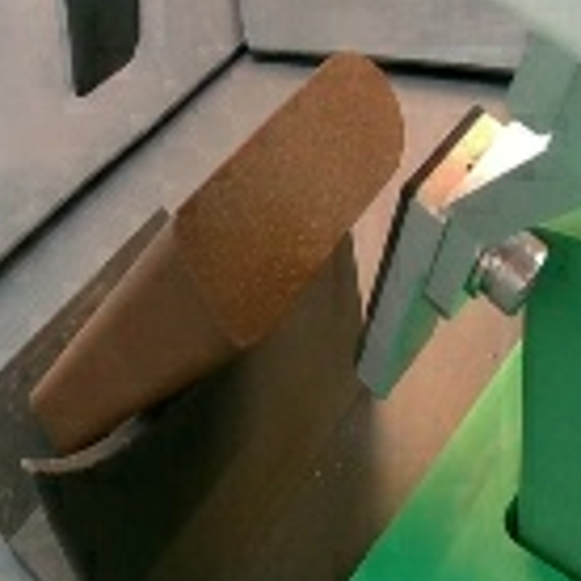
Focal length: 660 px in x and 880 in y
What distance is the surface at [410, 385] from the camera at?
244 millimetres.
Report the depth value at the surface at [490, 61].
365 millimetres.
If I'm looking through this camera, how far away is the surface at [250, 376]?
193 millimetres.
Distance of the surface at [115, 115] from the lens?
423 millimetres.
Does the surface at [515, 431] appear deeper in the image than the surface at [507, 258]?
Yes.
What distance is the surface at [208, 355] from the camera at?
128 millimetres.
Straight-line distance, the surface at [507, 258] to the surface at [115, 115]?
356 millimetres.
